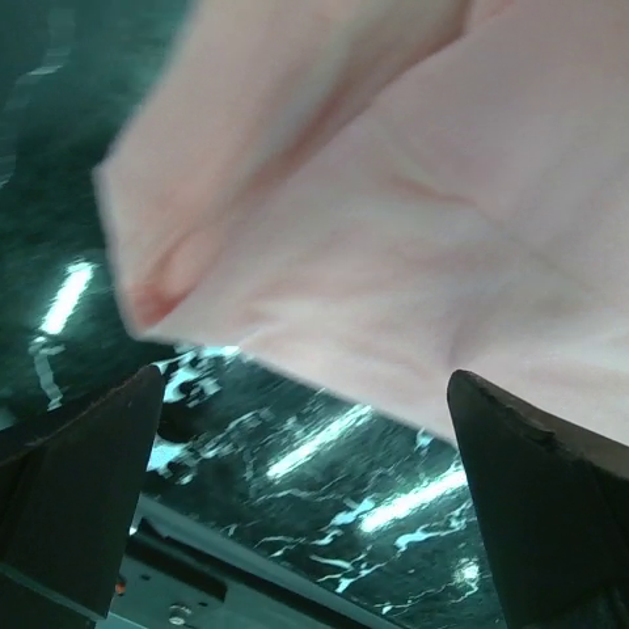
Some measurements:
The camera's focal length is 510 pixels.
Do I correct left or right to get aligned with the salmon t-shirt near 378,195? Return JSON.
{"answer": "right"}
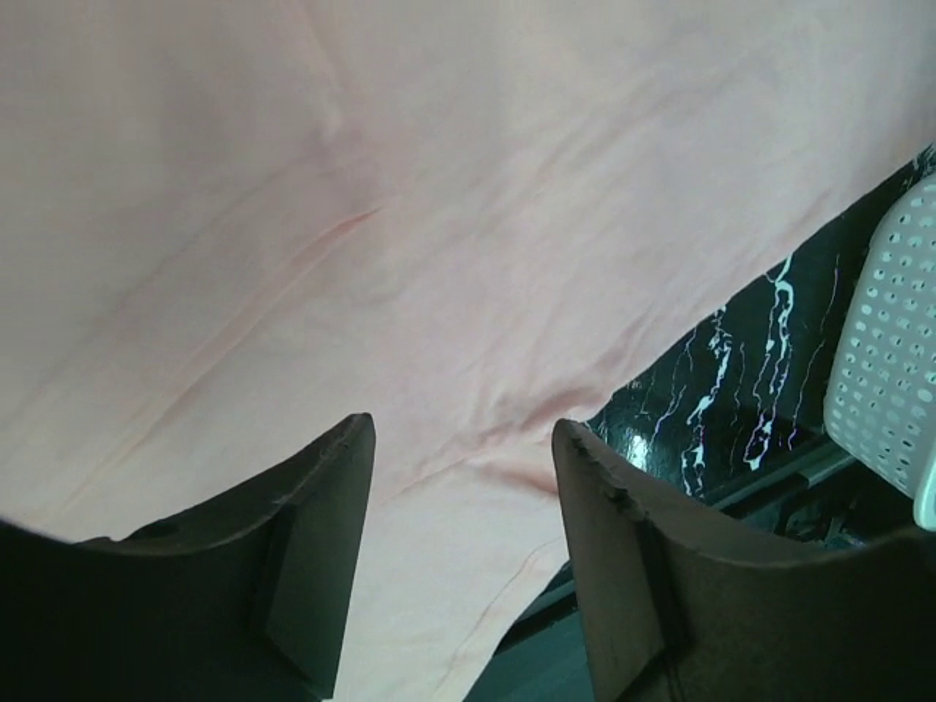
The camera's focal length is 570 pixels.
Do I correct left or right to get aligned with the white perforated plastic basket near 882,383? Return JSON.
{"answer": "right"}
